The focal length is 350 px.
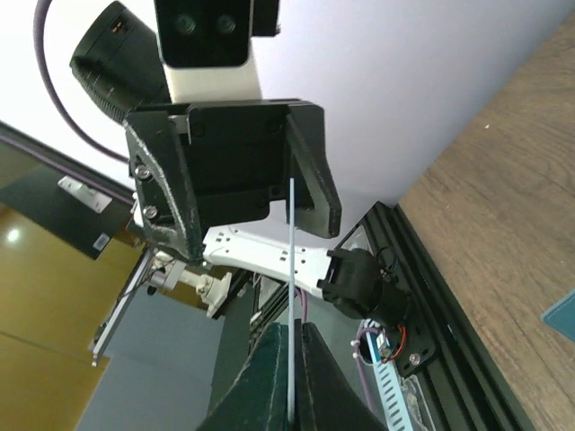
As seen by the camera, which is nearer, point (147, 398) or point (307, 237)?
point (307, 237)

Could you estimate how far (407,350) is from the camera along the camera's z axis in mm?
489

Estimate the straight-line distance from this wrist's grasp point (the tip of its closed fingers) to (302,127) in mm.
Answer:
105

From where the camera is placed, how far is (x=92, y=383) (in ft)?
9.65

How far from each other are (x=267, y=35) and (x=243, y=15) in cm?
2.1

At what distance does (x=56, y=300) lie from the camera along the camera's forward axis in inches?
122.13

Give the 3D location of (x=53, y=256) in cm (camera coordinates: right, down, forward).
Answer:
(-214.8, 37.8, 321.0)

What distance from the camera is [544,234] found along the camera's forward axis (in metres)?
0.41

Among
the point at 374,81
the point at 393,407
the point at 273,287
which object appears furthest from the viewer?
the point at 273,287

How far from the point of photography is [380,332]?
1.839ft

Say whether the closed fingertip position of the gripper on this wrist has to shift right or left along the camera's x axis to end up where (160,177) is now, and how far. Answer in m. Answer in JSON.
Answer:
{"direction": "left", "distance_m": 0.052}

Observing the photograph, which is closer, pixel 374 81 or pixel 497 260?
pixel 497 260

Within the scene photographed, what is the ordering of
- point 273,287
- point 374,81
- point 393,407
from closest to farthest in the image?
1. point 393,407
2. point 374,81
3. point 273,287

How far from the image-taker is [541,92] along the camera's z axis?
1.708 ft

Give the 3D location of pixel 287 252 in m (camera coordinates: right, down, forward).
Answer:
(0.002, 0.054, 0.510)

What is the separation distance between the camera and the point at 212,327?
3757 mm

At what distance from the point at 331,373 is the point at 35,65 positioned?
0.79 meters

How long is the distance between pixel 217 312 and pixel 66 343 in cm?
237.2

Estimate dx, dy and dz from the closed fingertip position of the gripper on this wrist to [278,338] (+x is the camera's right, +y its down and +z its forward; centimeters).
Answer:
(-0.3, -0.6, -1.4)

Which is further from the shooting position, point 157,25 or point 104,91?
point 104,91

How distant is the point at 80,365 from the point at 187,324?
1.02 m

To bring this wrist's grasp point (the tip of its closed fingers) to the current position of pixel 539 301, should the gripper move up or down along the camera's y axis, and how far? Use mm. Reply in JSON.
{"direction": "down", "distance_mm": 58}

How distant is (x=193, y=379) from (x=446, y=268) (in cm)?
337.0

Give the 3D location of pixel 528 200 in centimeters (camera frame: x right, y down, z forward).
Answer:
(31.4, -1.9, 44.8)

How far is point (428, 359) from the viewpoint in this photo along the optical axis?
0.45 m

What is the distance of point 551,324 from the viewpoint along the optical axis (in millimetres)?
291

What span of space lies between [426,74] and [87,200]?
79.9cm
